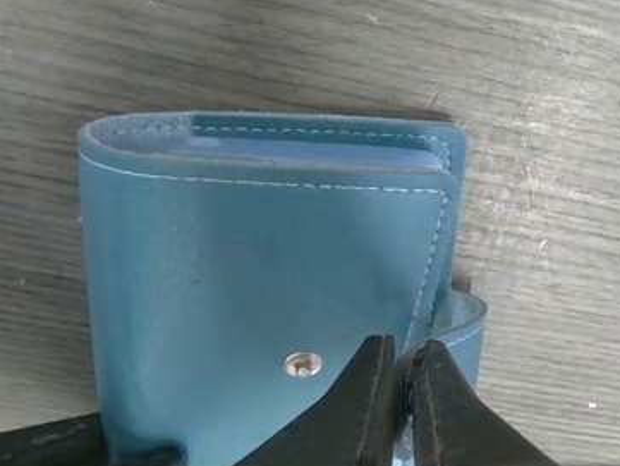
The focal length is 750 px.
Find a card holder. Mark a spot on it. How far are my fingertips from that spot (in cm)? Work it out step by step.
Where the fingertips would meet: pixel (400, 357), depth ≈ 14.9 cm
Card holder: pixel (265, 258), depth ≈ 14.8 cm
Ahead = object depth - fingertip depth = 14.8 - 14.9 = -0.1 cm
Right of the fingertips ≈ -2.7 cm
Down from the fingertips ≈ -2.0 cm
Total distance = √(ahead² + right² + down²) = √((-0.1)² + (-2.7)² + (-2.0)²) = 3.4 cm
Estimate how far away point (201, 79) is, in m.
0.156
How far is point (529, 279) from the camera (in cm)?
18.4
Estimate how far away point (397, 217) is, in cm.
14.6
